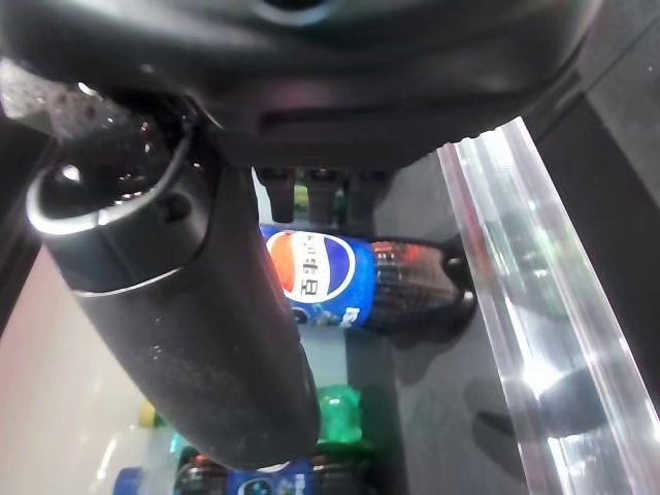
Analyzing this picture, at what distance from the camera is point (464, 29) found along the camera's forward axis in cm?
3.1

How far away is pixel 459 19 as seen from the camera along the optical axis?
31mm

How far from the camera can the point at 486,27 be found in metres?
0.031

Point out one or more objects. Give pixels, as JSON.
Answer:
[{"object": "bottle", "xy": [330, 278]}, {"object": "clear rail", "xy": [535, 309]}]

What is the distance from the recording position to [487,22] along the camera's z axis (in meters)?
0.031

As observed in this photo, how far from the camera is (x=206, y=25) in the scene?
0.031 m
